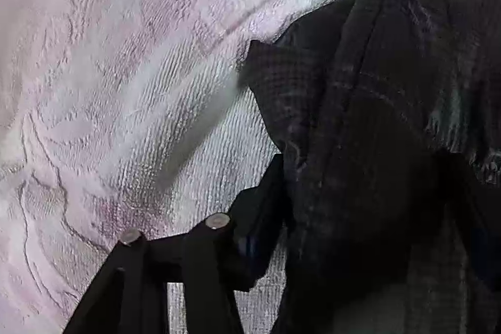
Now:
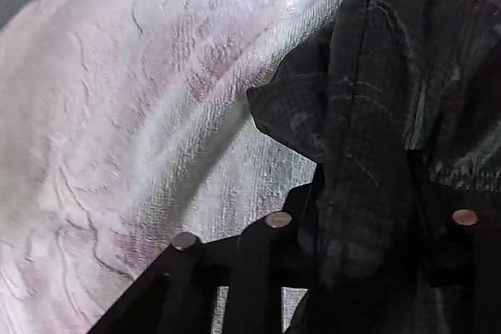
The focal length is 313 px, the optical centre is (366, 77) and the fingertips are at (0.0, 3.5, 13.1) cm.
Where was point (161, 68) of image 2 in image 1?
[163, 13]
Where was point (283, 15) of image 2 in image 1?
out of view
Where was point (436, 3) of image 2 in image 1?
out of view
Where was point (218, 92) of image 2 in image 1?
[230, 47]
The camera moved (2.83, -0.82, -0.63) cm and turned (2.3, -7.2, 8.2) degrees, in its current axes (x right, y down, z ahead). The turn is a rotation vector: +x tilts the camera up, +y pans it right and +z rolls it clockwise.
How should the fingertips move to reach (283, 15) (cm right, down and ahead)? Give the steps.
In image 1: out of view, so can't triangulate
Depth by eye ~ 18.2 cm
Right of the camera ~ -5.0 cm
Down from the camera ~ -3.8 cm
Offset = (right, down, depth) - fingertips = (-5.0, -3.8, 18.2) - (0.0, 3.5, 13.1) = (-5.0, -7.3, 5.1) cm
If I closed now, would that point be between the fingertips? no
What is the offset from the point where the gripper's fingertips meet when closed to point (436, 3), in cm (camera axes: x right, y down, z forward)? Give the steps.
In image 1: out of view, so can't triangulate
Depth by eye ~ 15.2 cm
Right of the camera = (x - centre x) * depth / focal length = (436 - 366) * 15.2 / 313 = 3.4 cm
Down from the camera = (y - centre y) * depth / focal length = (3 - 77) * 15.2 / 313 = -3.6 cm
Offset = (right, down, depth) - fingertips = (3.4, -3.6, 15.2) - (0.0, 3.5, 13.1) = (3.4, -7.1, 2.1) cm
If I closed now, would that point be between the fingertips? no
